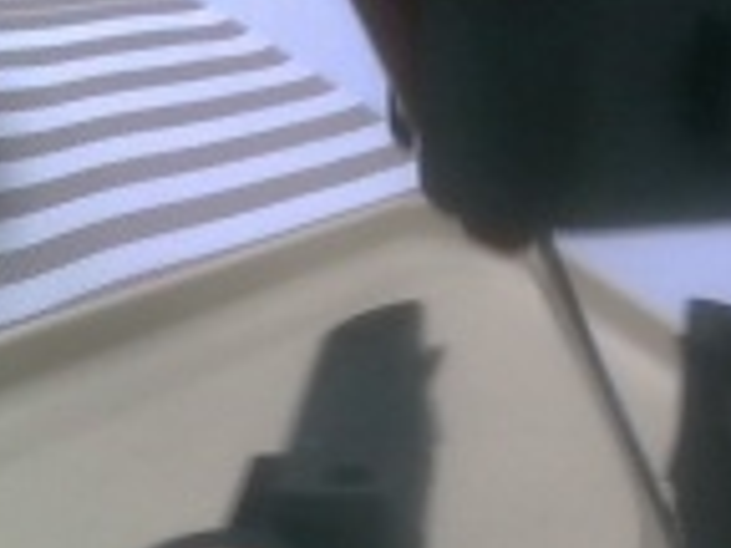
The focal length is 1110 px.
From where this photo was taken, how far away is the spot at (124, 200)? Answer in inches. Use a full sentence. In this image, the depth of the spot at (124, 200) is roughly 11.7 in.
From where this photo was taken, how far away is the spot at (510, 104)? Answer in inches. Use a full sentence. In this image, the depth of the spot at (510, 104) is roughly 2.4 in.
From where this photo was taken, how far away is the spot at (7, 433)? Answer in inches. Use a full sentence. In this image, the depth of the spot at (7, 433) is roughly 8.4 in.
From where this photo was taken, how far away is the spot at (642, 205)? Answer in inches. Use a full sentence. In this image, the depth of the spot at (642, 205) is roughly 2.5 in.
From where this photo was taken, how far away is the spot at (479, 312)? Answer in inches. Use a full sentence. In this image, the depth of the spot at (479, 312) is roughly 11.3 in.
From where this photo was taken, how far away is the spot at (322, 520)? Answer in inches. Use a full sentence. In this image, the depth of the spot at (322, 520) is roughly 3.8 in.
